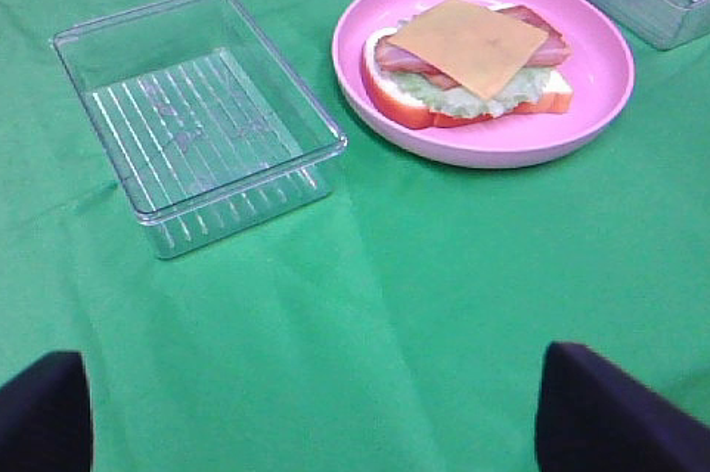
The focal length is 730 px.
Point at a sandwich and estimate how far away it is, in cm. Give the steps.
Pixel: (467, 62)
Edges: (361, 69), (569, 53)
Apparent span = √((569 - 361)² + (69 - 53)²) = 209 px
True span ≈ 14.5 cm
Distance from the camera = focal length · true span / apparent span = 730 · 14.5 / 209 = 50.6 cm
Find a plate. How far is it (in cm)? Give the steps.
Pixel: (598, 68)
Edges: (334, 66), (633, 66)
Apparent span = 633 - 334 = 299 px
True span ≈ 20.8 cm
Distance from the camera = focal length · true span / apparent span = 730 · 20.8 / 299 = 50.8 cm
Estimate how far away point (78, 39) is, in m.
0.515
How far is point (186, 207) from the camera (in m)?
0.403
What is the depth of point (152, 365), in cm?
39.3
